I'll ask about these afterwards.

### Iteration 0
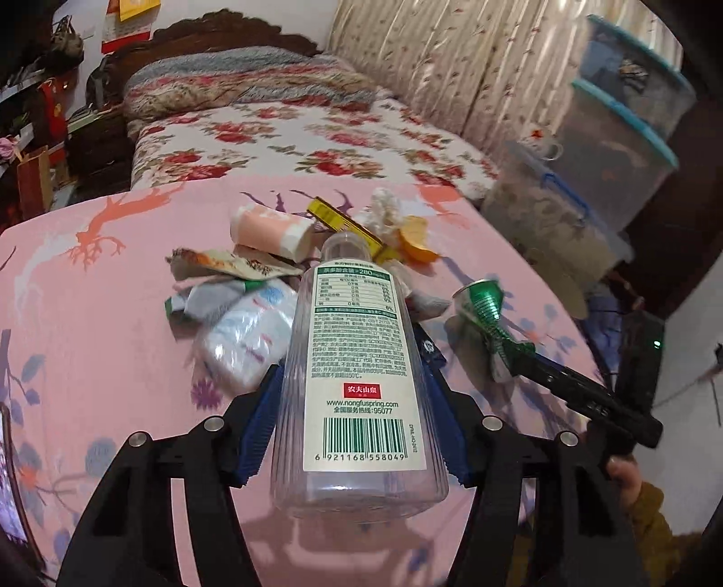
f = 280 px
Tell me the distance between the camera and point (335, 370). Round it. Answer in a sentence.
I'd estimate 9cm.


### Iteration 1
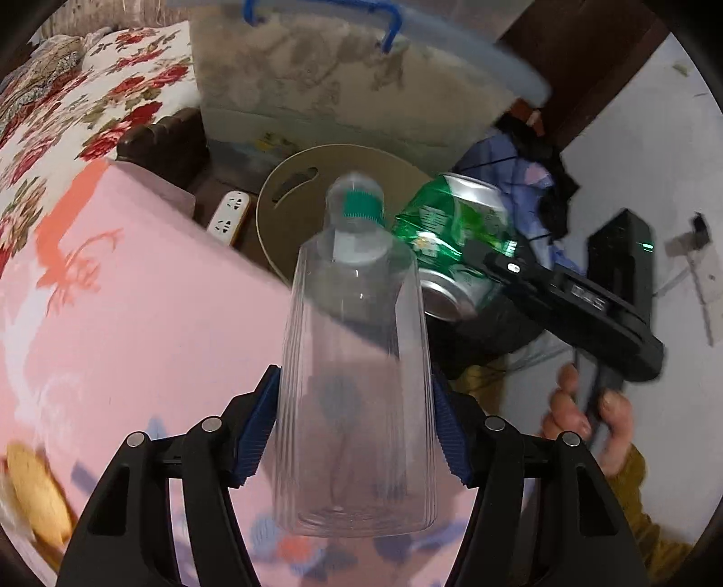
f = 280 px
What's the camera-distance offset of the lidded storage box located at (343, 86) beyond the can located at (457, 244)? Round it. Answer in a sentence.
The lidded storage box located at (343, 86) is 6cm farther back.

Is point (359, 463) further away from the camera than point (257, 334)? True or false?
false

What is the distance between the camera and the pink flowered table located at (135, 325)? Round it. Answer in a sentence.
It's 16cm away.

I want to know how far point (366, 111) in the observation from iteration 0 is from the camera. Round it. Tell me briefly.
129cm or so.


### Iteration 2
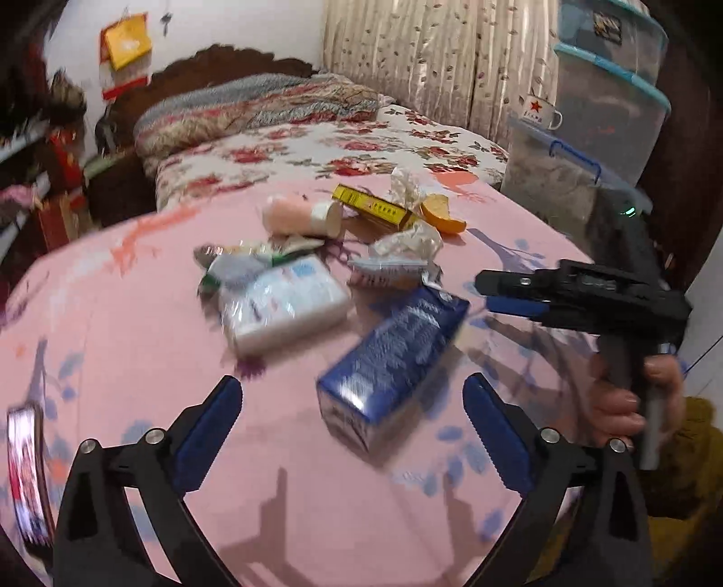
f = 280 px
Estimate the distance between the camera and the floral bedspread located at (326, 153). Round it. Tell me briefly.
Estimated at 84cm.

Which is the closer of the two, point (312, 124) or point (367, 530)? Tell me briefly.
Point (367, 530), by the look of it.

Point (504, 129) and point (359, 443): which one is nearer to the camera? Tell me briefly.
Point (359, 443), I think.


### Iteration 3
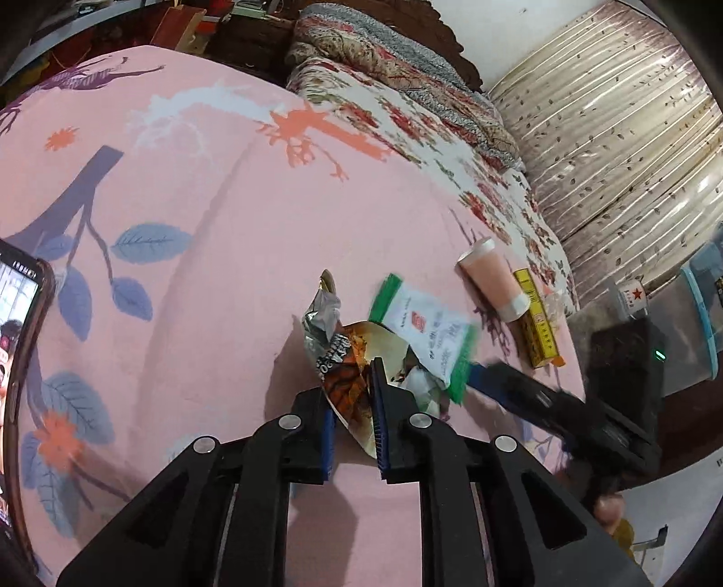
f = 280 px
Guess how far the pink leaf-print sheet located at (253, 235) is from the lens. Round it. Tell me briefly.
Looks like 16cm.

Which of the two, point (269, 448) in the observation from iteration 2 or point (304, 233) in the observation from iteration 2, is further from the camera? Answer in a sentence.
That's point (304, 233) in the observation from iteration 2.


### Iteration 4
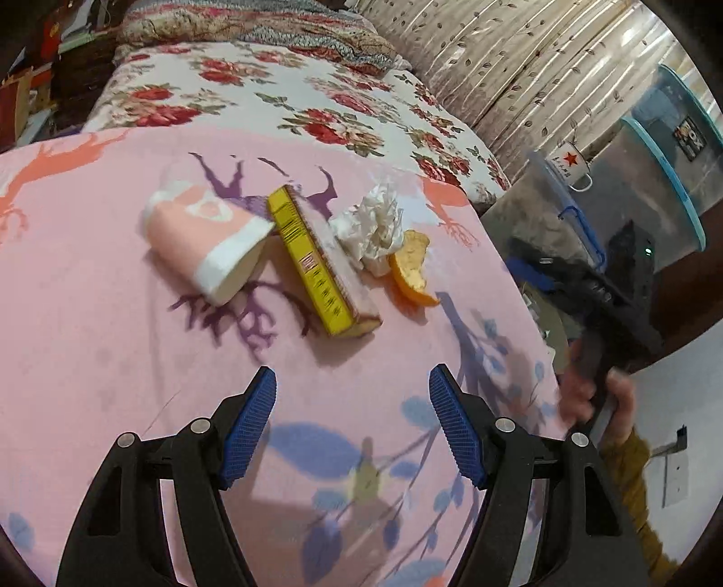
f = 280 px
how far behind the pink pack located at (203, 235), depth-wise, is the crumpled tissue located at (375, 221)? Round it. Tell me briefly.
8cm behind.

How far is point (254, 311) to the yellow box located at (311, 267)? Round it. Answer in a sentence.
That's roughly 6cm.

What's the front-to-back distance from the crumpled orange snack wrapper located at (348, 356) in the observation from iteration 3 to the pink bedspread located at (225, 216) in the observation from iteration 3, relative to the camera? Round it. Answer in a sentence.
Depth difference is 5cm.

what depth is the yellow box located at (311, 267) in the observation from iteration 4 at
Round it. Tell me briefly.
About 18cm from the camera.

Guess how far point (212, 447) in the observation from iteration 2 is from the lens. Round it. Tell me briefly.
Approximately 8cm.

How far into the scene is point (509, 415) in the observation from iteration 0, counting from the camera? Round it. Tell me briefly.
Roughly 25cm from the viewpoint.

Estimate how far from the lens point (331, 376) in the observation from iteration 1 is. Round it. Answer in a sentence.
It's roughly 10cm from the lens.

